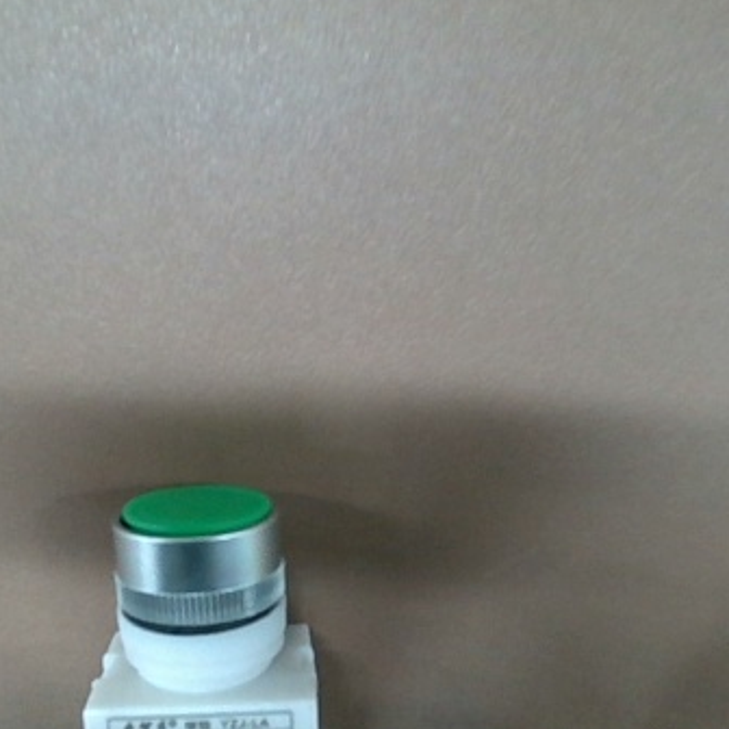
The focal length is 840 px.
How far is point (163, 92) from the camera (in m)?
0.132
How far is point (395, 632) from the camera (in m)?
0.157
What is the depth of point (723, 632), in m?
0.157
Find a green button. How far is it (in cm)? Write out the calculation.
Position in the image: (209, 510)
Endpoints: (122, 516), (271, 506)
Size in the image = √((271 - 122)² + (516 - 506)²) = 149 px
Physical size ≈ 2.4 cm
Distance = focal length · physical size / size in the image = 840 · 2.4 / 149 = 13.5 cm
